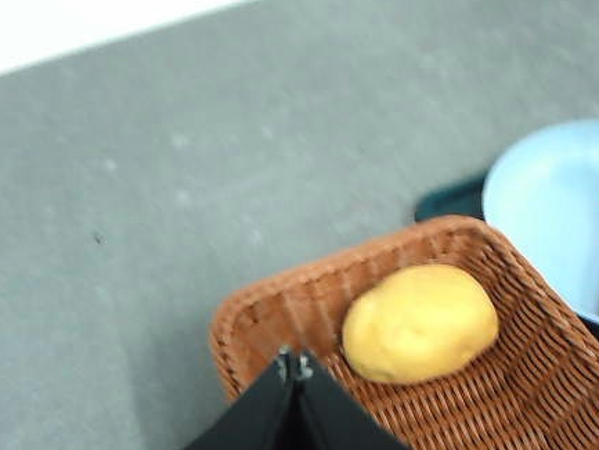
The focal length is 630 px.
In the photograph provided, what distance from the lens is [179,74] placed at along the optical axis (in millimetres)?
659

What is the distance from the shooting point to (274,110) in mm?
607

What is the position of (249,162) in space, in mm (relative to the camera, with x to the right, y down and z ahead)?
(-44, -55, 559)

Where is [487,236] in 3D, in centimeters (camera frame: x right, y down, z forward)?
(11.8, 0.7, 39.7)

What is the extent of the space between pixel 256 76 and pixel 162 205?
0.189m

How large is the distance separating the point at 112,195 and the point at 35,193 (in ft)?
0.236

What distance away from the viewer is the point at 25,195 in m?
0.555

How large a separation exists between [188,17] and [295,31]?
130 mm

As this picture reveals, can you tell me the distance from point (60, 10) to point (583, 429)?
621 mm

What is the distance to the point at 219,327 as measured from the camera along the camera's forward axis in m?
0.371

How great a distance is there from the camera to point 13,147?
0.602 m

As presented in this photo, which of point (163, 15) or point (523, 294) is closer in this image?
point (523, 294)

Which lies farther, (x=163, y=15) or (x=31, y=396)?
(x=163, y=15)

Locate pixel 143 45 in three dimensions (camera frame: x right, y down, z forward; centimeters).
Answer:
(-17.3, -19.8, 70.1)

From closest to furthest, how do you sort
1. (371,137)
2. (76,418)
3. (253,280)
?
(76,418)
(253,280)
(371,137)

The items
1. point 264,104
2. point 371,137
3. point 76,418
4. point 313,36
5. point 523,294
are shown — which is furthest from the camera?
point 313,36

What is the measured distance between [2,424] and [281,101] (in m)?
0.369

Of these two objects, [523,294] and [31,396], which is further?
[31,396]

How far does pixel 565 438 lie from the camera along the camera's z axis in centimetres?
34.5

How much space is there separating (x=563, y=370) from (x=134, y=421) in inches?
10.34

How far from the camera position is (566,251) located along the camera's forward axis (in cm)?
45.5

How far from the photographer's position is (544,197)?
19.35 inches

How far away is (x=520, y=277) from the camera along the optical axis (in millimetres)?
374
